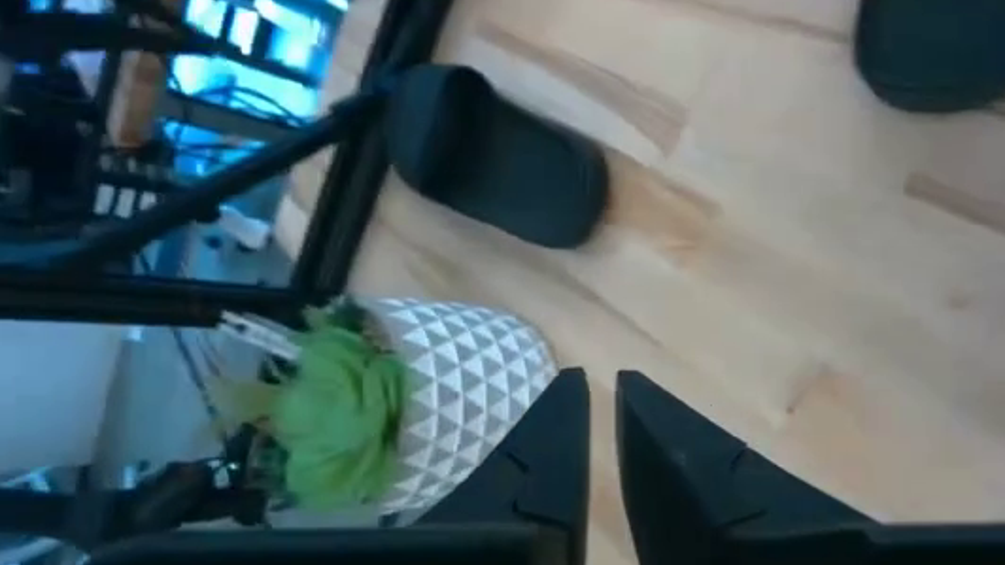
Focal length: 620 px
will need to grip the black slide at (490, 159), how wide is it Measured across, the black slide at (490, 159) comes to 88 millimeters.
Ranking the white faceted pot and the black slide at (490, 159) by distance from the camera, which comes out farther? Looking at the white faceted pot and the black slide at (490, 159), the one further back is the black slide.
